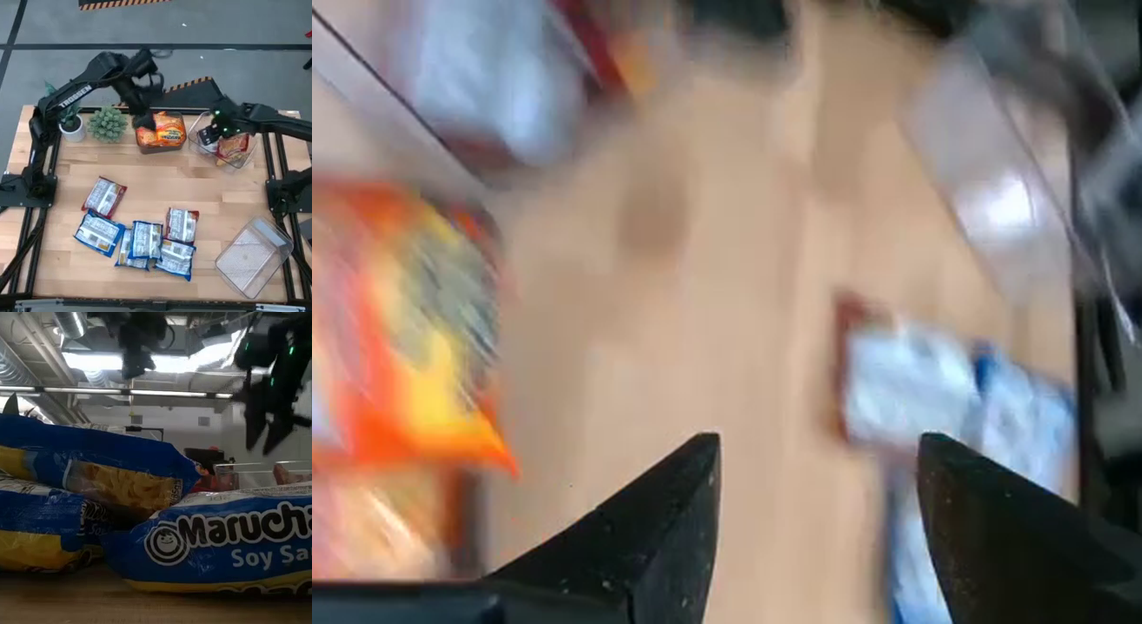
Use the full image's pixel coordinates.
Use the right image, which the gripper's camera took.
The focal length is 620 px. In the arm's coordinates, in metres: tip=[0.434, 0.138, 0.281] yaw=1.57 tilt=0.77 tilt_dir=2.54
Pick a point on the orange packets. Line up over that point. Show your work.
Orange packets: at (318, 398)
Going straight down, the gripper lands at: (546, 497)
Offset right in the image: about -0.100 m
Offset up in the image: about 0.031 m
Image right, in the arm's axes = (cos(yaw), sin(yaw)) = (cos(1.57), sin(1.57)) = (0.001, 1.000)
Image up, in the arm's axes = (-sin(yaw), cos(yaw)) = (-1.000, 0.001)
Move = offset right * image right + offset up * image up = -0.100 * (0.001, 1.000) + 0.031 * (-1.000, 0.001) = (-0.031, -0.100) m
New position = tip + move = (0.434, 0.138) + (-0.031, -0.100) = (0.403, 0.038) m
Distance to move = sqrt((-0.031)^2 + (-0.100)^2) = 0.105 m
Lined up before the move (within 0.02 m)? 0.105 >= 0.02, so no
